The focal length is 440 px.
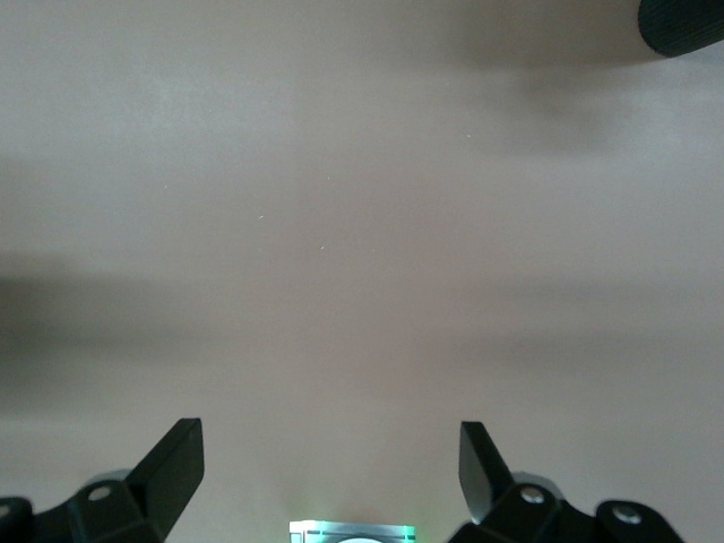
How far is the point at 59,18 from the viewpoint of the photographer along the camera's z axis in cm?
52.9

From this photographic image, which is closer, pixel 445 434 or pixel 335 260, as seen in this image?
pixel 335 260

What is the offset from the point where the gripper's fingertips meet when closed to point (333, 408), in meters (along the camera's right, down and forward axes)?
(-0.035, 0.135, 0.464)

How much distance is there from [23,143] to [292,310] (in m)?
0.412

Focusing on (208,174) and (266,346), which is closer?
(208,174)

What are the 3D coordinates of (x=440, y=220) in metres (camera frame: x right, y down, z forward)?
(0.097, -0.068, 0.560)

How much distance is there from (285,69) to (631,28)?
407 mm

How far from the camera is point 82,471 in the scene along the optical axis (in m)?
0.674

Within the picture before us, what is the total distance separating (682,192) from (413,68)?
0.366 m

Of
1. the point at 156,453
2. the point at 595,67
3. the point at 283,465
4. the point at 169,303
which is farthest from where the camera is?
the point at 283,465

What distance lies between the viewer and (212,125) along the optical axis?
54.8 cm

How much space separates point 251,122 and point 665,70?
0.498 metres

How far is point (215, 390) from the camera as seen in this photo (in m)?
0.631

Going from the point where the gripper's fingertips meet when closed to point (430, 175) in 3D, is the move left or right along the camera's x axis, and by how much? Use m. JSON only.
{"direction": "right", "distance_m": 0.093}

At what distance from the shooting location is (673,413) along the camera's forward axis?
23.63 inches

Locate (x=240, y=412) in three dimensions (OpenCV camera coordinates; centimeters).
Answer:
(-18.2, 20.3, 63.8)

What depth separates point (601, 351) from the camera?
23.10 inches

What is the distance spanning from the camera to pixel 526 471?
2.078 ft

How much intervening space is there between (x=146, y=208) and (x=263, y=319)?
0.697ft

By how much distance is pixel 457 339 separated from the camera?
59.4 centimetres

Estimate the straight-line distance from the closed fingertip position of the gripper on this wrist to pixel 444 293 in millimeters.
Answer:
434

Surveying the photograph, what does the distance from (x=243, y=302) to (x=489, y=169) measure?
36.7 centimetres

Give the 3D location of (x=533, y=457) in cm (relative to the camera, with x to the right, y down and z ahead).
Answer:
(24.3, 26.6, 62.8)

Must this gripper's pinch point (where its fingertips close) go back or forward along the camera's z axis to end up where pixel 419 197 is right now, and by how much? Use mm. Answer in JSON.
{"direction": "forward", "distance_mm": 391}

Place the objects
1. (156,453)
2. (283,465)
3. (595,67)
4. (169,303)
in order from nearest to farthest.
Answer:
(156,453)
(595,67)
(169,303)
(283,465)

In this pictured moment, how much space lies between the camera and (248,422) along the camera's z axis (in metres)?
0.641

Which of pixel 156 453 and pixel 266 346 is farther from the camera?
pixel 266 346
